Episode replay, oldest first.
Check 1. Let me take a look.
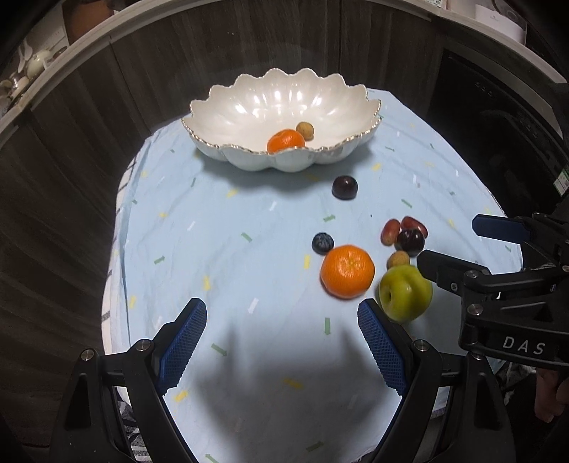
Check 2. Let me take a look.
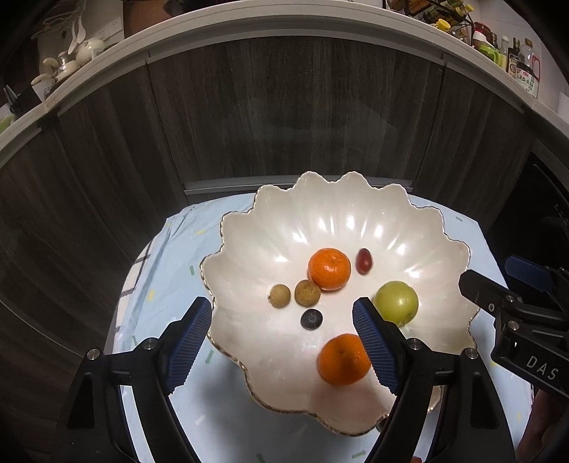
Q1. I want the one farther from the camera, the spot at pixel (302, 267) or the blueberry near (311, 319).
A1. The spot at pixel (302, 267)

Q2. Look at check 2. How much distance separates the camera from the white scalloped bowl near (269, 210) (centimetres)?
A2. About 25.9cm

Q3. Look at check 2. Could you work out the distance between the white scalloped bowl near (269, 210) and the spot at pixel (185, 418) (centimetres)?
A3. About 25.0cm

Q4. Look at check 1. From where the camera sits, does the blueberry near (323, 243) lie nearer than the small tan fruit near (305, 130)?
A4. Yes

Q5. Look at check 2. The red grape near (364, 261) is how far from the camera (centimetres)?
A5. About 24.0cm

